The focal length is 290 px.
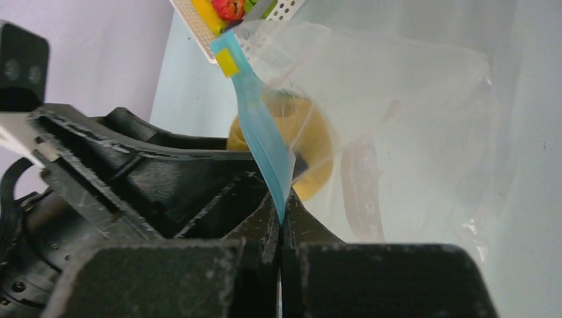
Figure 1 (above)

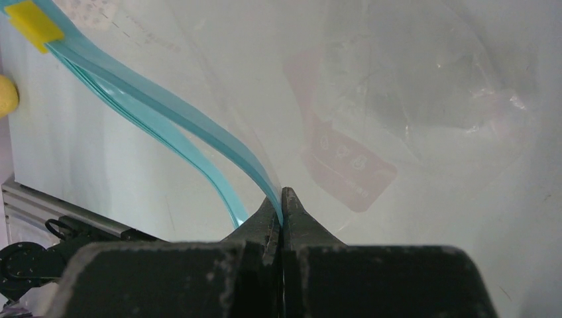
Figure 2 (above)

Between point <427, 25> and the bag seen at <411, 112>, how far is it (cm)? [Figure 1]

It's about 11.5 centimeters.

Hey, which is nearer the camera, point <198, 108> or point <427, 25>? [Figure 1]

Point <427, 25> is closer to the camera.

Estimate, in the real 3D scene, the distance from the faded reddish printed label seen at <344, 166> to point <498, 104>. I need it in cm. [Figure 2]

Close to 13.9 centimeters.

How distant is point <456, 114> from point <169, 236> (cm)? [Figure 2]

roughly 39.4 centimeters

